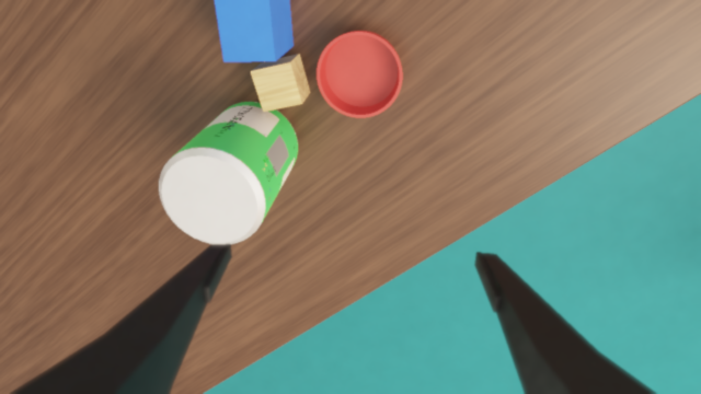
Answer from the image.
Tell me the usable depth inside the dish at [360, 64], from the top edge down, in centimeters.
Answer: 1.6cm
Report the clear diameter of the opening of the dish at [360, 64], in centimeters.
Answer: 6.0cm
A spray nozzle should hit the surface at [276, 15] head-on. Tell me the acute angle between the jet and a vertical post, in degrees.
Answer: 90°
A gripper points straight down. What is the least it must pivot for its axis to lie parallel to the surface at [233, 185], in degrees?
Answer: 90°
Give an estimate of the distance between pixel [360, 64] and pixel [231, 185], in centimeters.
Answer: 14.0cm
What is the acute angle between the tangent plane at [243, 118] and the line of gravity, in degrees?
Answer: 0°
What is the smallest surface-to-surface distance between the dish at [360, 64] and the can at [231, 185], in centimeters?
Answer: 4.2cm
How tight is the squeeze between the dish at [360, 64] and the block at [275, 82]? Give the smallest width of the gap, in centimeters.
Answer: 1.3cm
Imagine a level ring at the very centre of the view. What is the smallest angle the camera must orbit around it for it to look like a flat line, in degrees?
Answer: 61°
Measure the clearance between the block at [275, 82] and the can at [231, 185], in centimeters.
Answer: 0.5cm
